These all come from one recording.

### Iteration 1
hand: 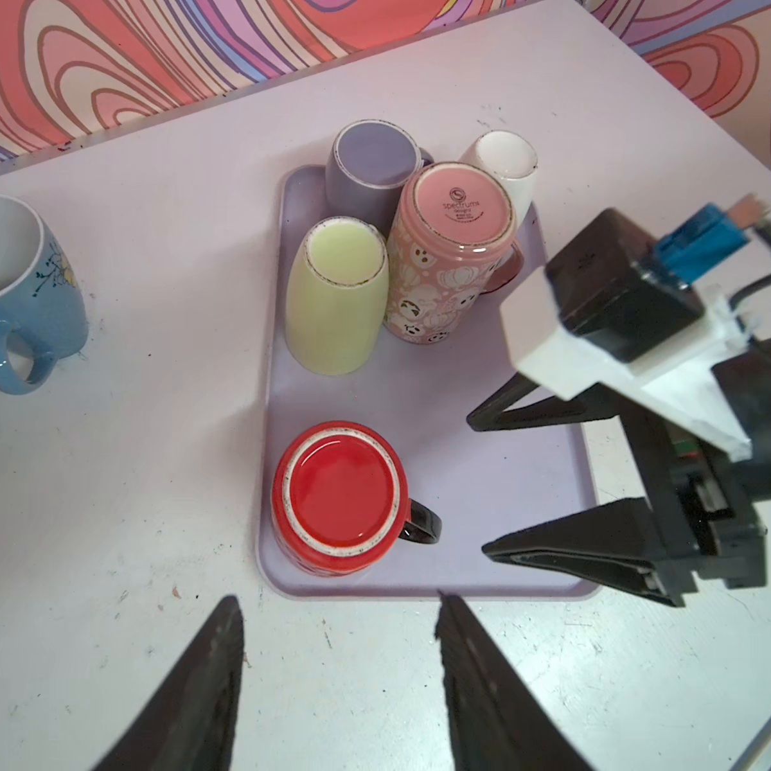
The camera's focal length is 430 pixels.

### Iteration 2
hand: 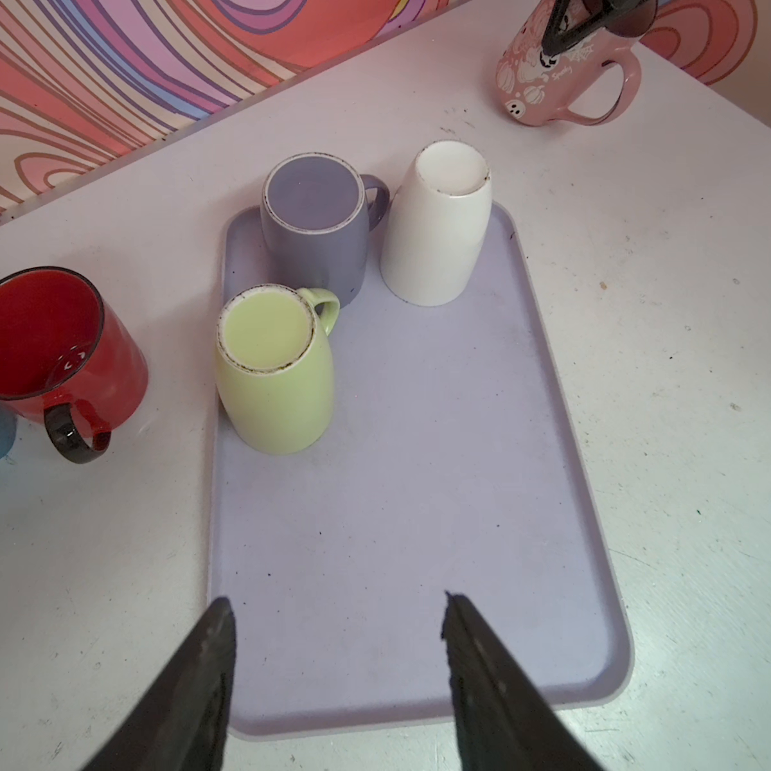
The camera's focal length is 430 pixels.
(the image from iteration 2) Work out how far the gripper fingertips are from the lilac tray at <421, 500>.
9.1 inches


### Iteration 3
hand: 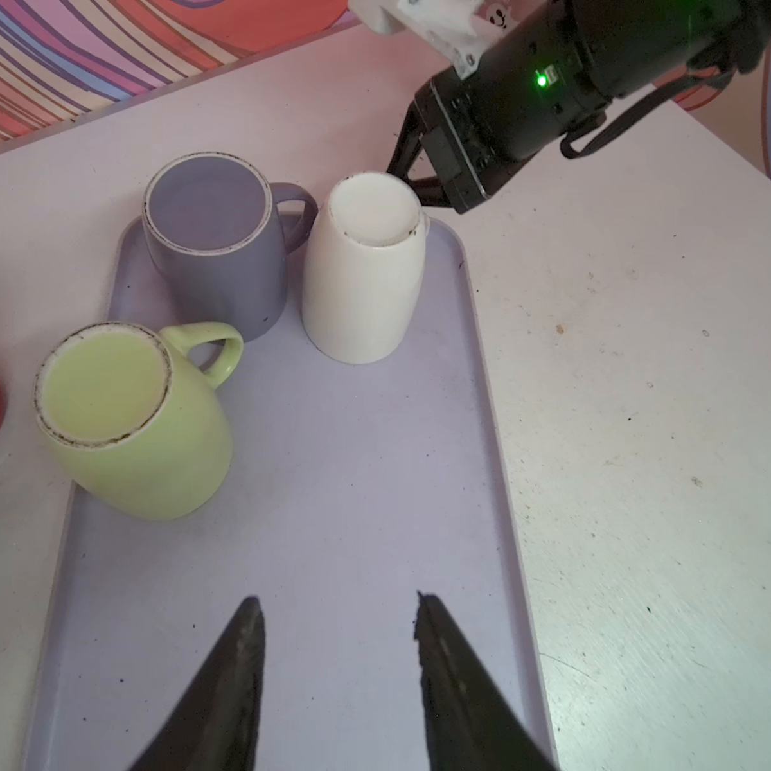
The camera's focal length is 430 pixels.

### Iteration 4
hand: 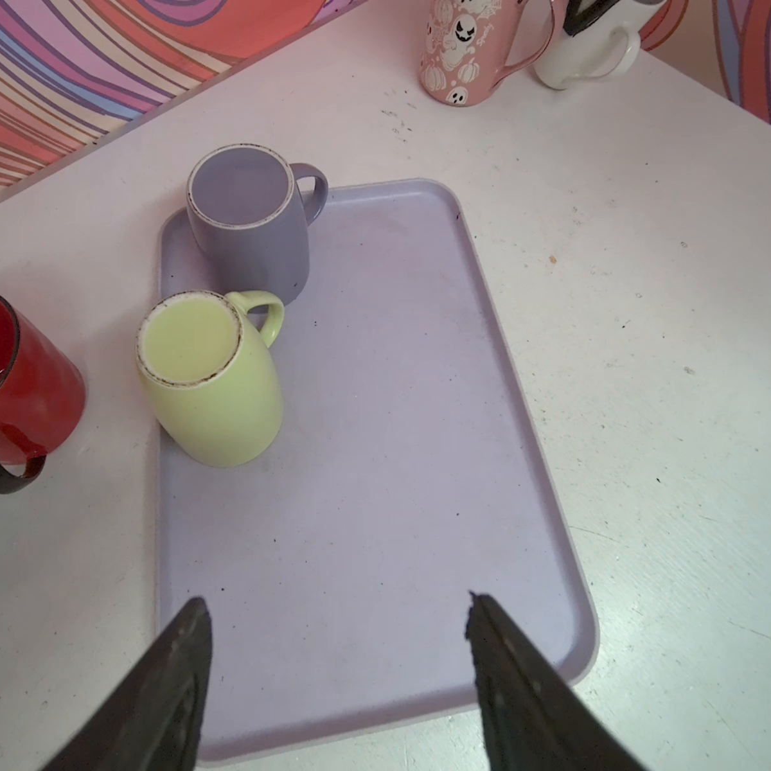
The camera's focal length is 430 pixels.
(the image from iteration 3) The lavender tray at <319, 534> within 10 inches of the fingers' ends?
Yes


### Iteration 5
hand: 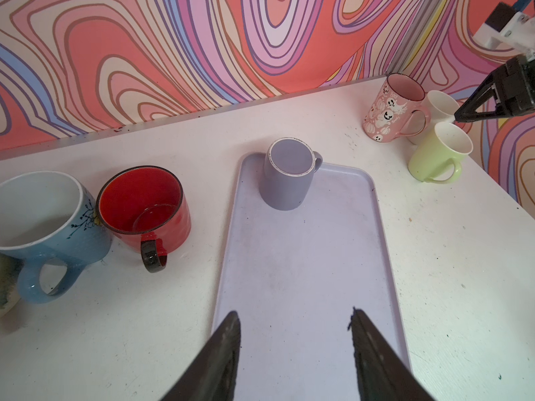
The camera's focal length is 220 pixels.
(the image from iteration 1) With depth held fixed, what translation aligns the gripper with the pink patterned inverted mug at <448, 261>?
Right 3.0 inches; up 0.9 inches

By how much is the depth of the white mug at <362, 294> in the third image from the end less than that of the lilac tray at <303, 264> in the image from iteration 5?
3.6 inches

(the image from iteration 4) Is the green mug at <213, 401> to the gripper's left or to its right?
Left

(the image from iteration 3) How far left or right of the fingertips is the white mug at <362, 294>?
Right 0.7 inches

